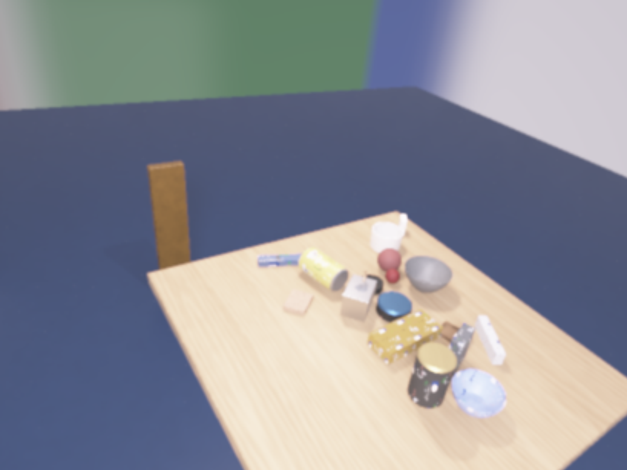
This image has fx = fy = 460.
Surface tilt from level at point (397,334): 0 degrees
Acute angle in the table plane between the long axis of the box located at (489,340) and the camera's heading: 5 degrees
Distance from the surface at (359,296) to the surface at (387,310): 7.3 cm
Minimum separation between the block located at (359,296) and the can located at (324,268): 2.3 cm
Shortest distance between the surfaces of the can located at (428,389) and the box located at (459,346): 4.5 cm
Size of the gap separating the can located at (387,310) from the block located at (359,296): 1.2 cm
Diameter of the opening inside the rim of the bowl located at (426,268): 12.3 cm
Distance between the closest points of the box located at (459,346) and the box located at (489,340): 5.5 cm
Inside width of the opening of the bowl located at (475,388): 10.0 cm
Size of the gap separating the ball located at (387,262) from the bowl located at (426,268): 1.9 cm
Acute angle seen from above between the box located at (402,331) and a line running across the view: 34 degrees
